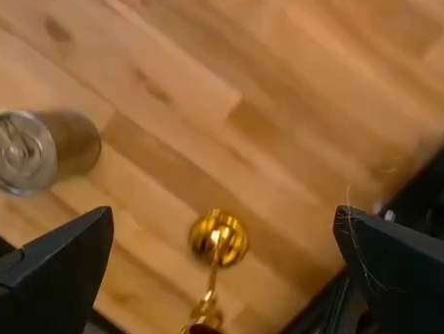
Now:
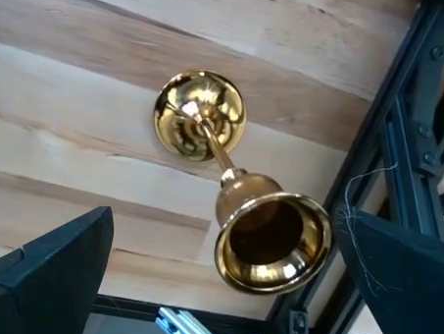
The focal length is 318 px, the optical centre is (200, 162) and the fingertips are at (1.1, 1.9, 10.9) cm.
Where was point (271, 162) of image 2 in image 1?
[253, 285]
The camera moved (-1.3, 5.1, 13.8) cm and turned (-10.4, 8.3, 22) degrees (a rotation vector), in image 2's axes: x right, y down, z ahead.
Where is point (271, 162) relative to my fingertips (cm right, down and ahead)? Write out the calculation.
Same point in image 1: (253, 285)
Lens distortion: small
Without the rotation = (253, 285) rotated by (10.4, -8.3, -22) degrees = (235, 204)
Shift in y = 204 − 162 = 42 px
Pixels from centre = 204 − 162 = 42 px
Depth = (focal length × move down − pixels from centre × move ahead) ÷ shift = (318 × 5.1 − 42 × 13.8) ÷ 42 = (1621.8 − 579.6) ÷ 42 = 1042.2 ÷ 42 = 24.8 cm
Right of the camera = (x − centre x) × depth ÷ focal length = (271 − 200) × 24.8 ÷ 318 = 5.5 cm
Down from the camera = (y − centre y) × depth ÷ focal length = (162 − 162) × 24.8 ÷ 318 = 0.0 cm
Offset = (right, down, depth) − fingertips = (5.5, 0.0, 24.8) − (1.1, 1.9, 10.9) = (4.4, -1.9, 13.9) cm
Between the fingers? no
